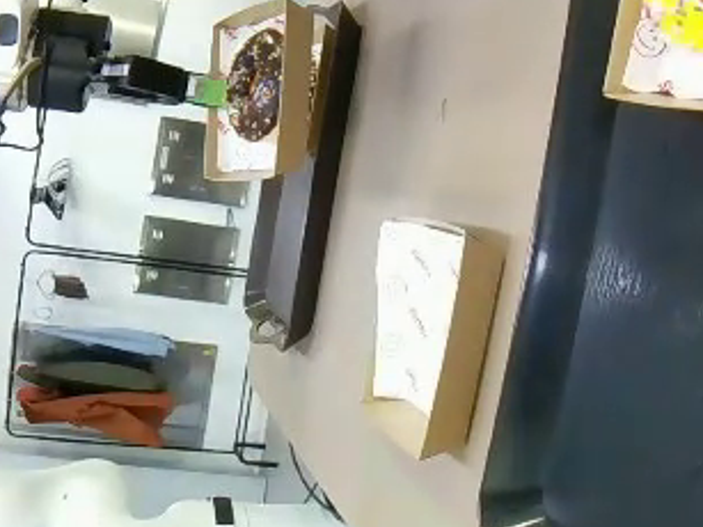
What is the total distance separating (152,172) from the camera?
425.4 cm

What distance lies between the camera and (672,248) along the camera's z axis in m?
0.338

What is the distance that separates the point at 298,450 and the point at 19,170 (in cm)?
366.8

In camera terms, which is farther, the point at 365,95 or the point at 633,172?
the point at 365,95

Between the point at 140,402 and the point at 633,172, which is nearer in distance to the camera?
the point at 633,172

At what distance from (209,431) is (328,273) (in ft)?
12.127

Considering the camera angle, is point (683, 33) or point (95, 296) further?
point (95, 296)

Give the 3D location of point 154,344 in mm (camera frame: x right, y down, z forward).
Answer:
(-1036, 418, 4276)

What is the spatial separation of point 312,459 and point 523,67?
0.466 meters

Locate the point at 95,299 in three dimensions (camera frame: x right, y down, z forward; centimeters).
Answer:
(-133.3, 16.9, 418.6)

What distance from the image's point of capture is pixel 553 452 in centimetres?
39.9

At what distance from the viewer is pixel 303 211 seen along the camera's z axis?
944 mm

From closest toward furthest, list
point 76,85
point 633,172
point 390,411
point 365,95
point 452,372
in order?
point 633,172 < point 452,372 < point 390,411 < point 76,85 < point 365,95

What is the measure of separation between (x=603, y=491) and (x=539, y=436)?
2.15 inches

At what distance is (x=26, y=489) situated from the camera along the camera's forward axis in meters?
0.927

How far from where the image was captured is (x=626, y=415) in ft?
1.145

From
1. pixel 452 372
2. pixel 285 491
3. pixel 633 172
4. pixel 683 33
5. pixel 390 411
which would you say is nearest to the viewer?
pixel 683 33

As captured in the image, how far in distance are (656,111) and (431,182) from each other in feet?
0.862

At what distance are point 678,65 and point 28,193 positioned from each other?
13.633 feet

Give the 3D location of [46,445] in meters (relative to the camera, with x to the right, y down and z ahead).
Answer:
(-1.602, 0.933, 4.089)

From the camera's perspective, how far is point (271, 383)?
39.65 inches

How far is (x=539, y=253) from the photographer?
403 mm

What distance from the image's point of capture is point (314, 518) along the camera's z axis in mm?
1043
